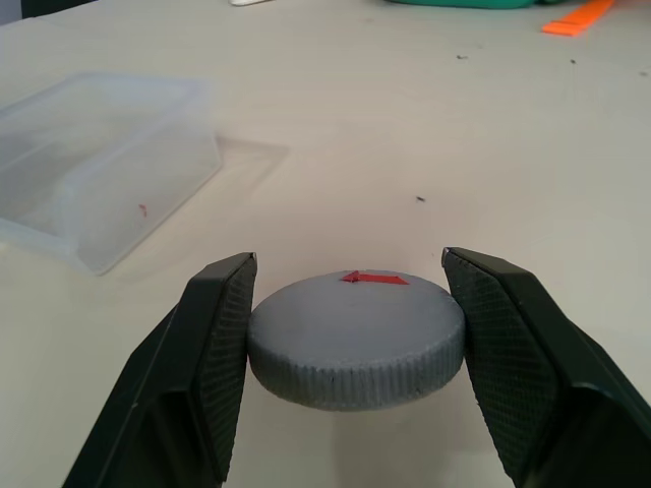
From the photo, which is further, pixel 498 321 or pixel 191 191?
pixel 191 191

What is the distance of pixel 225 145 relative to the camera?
0.265 meters

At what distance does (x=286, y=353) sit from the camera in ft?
0.242

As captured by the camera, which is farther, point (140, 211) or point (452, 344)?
point (140, 211)

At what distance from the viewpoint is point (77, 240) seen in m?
0.171

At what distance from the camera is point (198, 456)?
0.204ft

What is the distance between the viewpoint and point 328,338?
77mm

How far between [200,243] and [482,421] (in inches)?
5.77

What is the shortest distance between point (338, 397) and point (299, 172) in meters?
0.178

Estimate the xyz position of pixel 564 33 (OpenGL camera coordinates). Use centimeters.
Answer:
(21.5, 18.3, -35.0)

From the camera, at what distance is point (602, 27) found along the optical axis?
35.3 cm

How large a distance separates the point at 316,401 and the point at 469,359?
3.6cm

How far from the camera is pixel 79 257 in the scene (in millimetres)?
174

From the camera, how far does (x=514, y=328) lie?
6.7 cm

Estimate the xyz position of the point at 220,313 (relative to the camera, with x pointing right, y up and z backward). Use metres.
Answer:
(-0.017, -0.013, -0.070)

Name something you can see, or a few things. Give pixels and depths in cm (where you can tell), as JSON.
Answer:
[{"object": "grey lid", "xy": [356, 334], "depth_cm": 7.7}, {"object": "box", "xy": [102, 164]}]

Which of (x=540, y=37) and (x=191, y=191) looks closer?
(x=191, y=191)

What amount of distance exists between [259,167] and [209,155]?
0.030 metres
